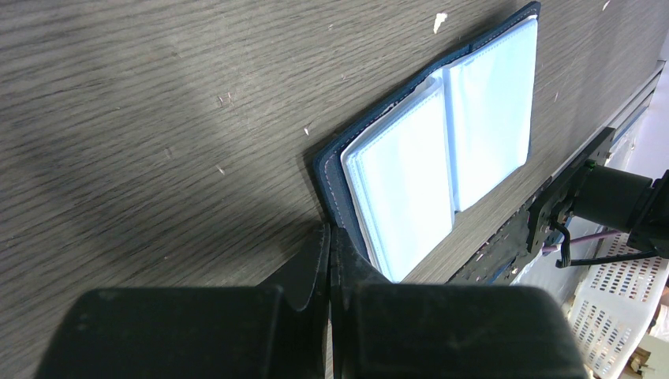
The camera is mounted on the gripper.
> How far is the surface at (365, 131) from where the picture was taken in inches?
5.5 inches
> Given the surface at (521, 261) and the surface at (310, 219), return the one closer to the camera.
The surface at (310, 219)
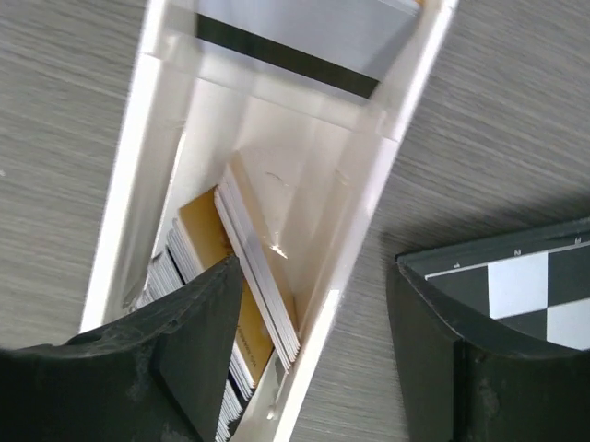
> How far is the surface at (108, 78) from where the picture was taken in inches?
7.7 inches
